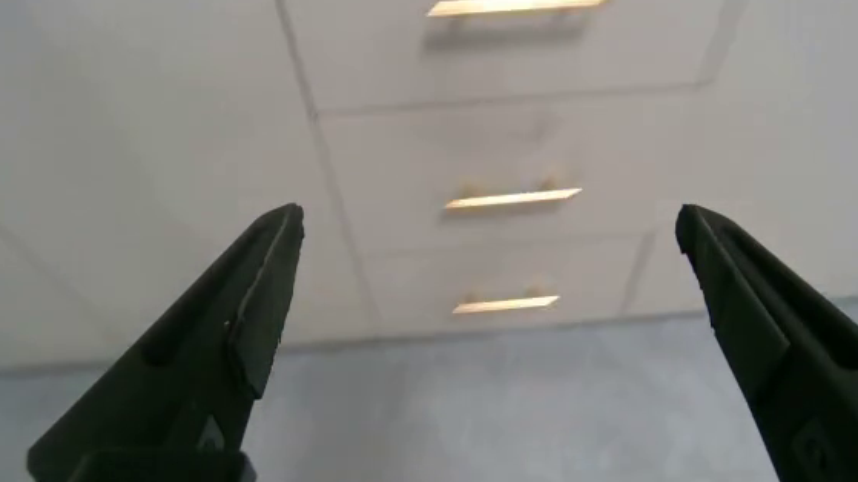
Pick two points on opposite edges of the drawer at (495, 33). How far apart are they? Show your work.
True size ≈ 40.5 cm
Endpoints: (297, 33), (712, 33)
Size in pixels = 712 − 297 = 415 px
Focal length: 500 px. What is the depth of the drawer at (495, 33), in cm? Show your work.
Depth = focal length × true size ÷ size in pixels = 500 × 40.5 ÷ 415 = 48.8 cm
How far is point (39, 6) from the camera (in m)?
0.42
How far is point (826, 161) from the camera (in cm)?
65.2
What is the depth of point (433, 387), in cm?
85.5
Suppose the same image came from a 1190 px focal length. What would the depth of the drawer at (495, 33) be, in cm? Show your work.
Depth = focal length × true size ÷ size in pixels = 1190 × 40.5 ÷ 415 = 116.1 cm
